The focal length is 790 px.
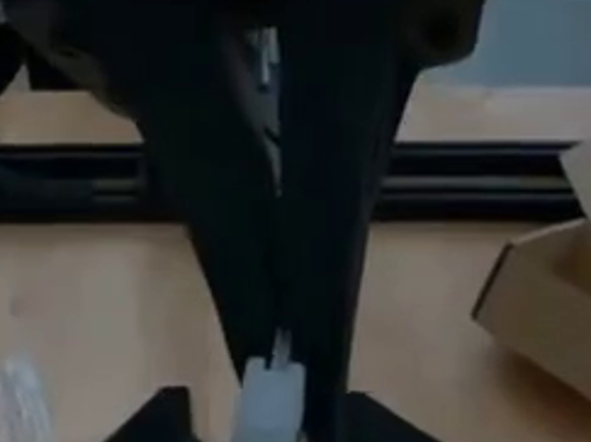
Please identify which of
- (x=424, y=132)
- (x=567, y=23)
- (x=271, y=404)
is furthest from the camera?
(x=567, y=23)

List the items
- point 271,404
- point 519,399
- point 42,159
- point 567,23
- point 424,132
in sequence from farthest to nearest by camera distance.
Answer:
point 567,23
point 424,132
point 42,159
point 519,399
point 271,404

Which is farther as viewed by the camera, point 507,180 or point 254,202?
point 507,180

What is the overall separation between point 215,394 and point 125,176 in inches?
8.02

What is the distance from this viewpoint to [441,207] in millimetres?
589

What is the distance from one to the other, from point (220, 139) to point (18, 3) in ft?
0.117

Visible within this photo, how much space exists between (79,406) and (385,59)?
0.371 meters

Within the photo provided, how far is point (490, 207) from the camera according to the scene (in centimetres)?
59.2

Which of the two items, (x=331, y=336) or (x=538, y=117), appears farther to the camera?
(x=538, y=117)

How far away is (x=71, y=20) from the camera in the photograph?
114 millimetres

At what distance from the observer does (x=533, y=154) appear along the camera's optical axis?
62.9 cm

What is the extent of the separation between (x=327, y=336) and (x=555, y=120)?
24.56 inches

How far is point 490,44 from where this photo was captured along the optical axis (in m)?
2.418

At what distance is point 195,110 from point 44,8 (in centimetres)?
2.7

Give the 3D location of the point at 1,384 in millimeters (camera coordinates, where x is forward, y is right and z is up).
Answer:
(441, -173, -96)

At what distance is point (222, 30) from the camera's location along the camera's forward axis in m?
0.121

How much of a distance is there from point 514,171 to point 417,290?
0.486ft

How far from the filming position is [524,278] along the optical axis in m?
0.444

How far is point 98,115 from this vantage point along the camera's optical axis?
0.657 metres

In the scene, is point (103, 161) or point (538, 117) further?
point (538, 117)

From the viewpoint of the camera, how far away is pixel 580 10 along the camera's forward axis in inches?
103.28

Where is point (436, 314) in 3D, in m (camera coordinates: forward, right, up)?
(0.518, 0.087, -0.060)

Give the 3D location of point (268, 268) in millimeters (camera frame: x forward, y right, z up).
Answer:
(117, -4, -7)
